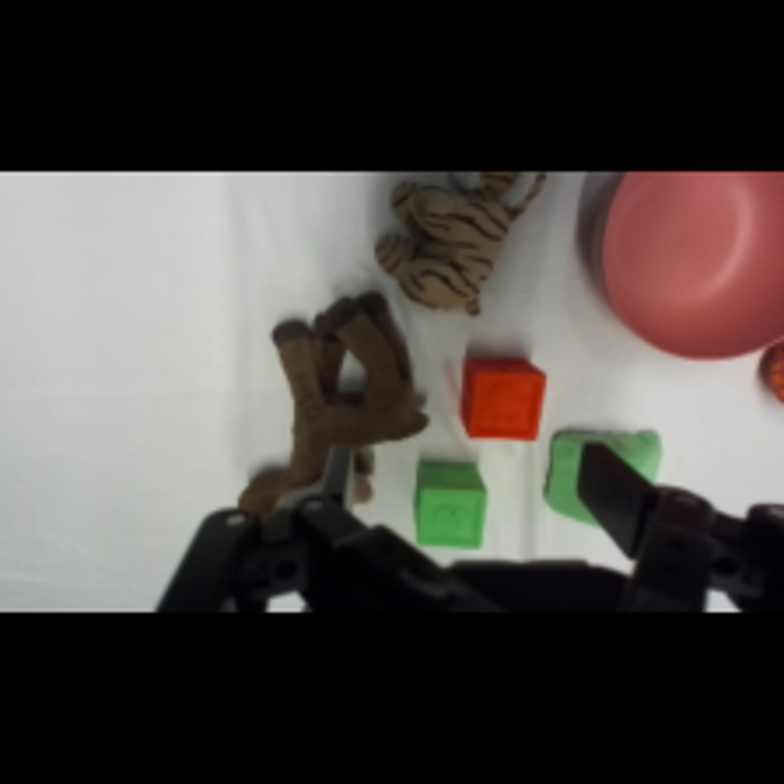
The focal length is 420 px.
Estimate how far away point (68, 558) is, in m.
0.45
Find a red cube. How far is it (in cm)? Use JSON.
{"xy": [502, 397], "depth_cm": 33.5}
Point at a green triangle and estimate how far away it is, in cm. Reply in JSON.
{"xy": [565, 474], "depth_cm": 38.4}
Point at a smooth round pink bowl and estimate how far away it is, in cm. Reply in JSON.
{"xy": [698, 260], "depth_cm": 34.7}
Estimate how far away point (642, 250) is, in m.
0.34
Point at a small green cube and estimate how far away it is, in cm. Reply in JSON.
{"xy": [449, 502], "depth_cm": 36.4}
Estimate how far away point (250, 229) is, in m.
0.34
